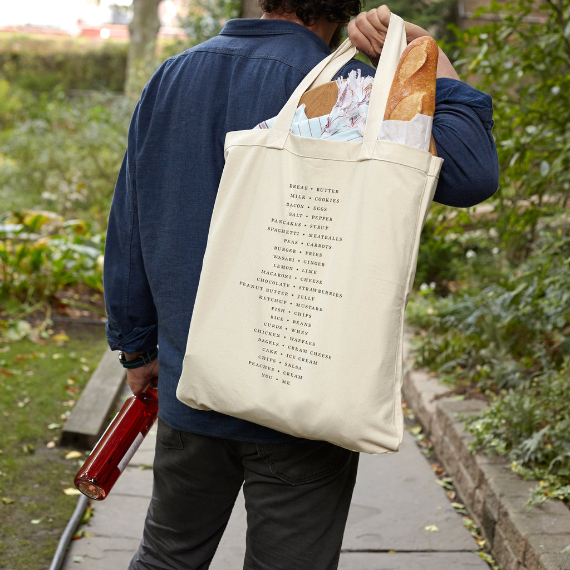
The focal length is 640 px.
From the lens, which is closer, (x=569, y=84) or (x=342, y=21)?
(x=342, y=21)

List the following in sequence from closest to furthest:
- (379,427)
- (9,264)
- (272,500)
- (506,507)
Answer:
(379,427) → (272,500) → (506,507) → (9,264)

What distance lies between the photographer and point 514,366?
144 inches

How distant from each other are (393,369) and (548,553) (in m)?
1.47

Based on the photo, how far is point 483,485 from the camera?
111 inches

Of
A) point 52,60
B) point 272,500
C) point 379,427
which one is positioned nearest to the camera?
point 379,427

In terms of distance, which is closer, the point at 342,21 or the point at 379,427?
the point at 379,427

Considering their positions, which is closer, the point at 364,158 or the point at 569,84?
the point at 364,158

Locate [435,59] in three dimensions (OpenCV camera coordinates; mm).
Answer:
(281, -421, 1189)

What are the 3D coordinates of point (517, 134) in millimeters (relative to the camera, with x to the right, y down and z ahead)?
(1228, -796, 3361)

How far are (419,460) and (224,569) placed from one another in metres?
1.42

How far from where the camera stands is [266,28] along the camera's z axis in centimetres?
139

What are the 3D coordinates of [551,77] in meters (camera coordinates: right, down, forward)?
(1.41, -1.10, 3.38)

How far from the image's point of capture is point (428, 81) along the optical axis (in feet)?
3.83

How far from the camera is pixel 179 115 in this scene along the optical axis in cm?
138

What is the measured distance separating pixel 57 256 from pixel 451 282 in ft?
12.4

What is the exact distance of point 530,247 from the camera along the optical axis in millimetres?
4766

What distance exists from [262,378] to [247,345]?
72 millimetres

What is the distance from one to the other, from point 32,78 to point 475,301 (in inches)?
660

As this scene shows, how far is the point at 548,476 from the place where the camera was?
2.66 metres

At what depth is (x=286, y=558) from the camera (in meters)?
1.35

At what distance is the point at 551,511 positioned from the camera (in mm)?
2486

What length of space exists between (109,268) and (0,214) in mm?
6305
